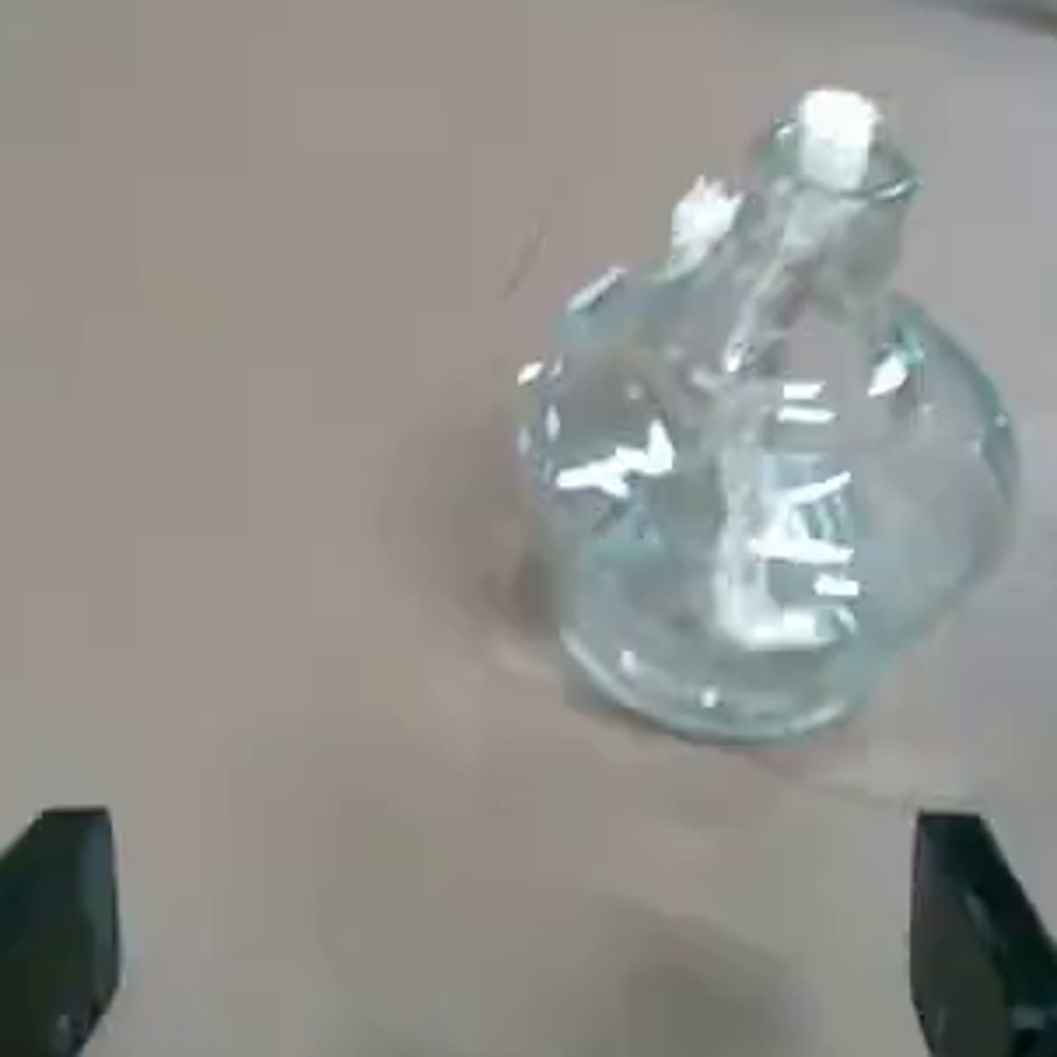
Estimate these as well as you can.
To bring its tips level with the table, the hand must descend 4.3 centimeters.
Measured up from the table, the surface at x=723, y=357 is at 5.4 centimeters.
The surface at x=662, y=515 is 2.9 centimeters above the table.
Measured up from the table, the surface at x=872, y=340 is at 6.1 centimeters.
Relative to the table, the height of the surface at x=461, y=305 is 0.0 centimeters.
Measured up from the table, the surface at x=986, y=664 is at 0.0 centimeters.
